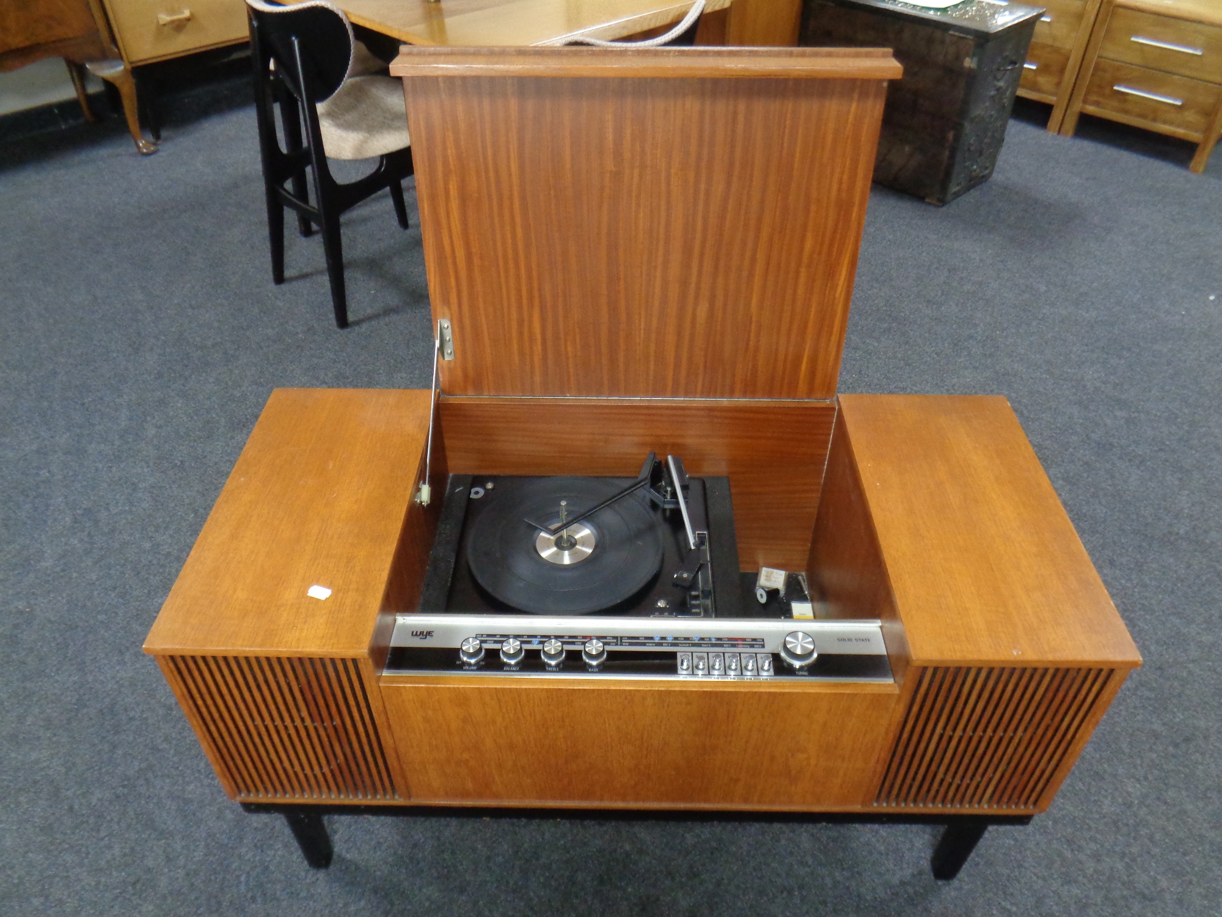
I'm curious how wide the open cabinet lid located at (644, 215) is. I need it in meters. 0.58 m.
dist the control panel located at (639, 647) to the chair seat cushion located at (364, 118)? I need it in meters. 1.76 m.
How long do you think the black turntable base located at (589, 545) is? I need it in meters. 0.41 m.
Which is the more faraway one, the control panel located at (639, 647) or the chair seat cushion located at (364, 118)? The chair seat cushion.
Give an estimate of the overall length of the control panel located at (639, 647). I need it in meters. 0.58 m.
Could you work out the distance between the open cabinet lid located at (644, 215) and the black turntable base located at (589, 545)? I need it in meters. 0.44 m.
